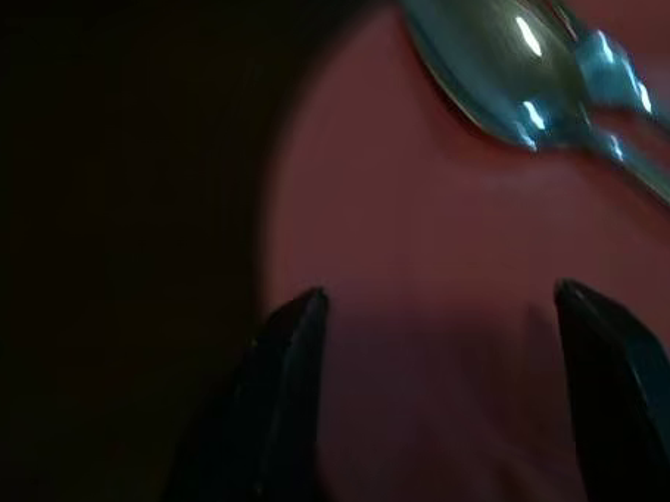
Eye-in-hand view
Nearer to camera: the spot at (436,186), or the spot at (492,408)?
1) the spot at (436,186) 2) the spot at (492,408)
2
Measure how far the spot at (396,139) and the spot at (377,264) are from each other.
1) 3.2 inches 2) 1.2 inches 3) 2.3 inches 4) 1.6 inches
4
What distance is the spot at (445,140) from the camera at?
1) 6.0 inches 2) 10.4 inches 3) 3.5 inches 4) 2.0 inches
1
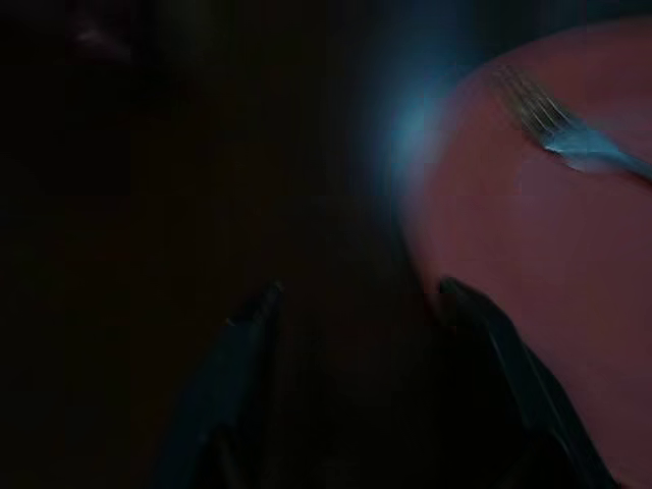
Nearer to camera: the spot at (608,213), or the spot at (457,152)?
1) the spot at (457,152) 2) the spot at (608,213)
2
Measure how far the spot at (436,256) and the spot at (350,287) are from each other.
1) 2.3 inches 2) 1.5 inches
2
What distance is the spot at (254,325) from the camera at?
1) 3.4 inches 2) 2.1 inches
1
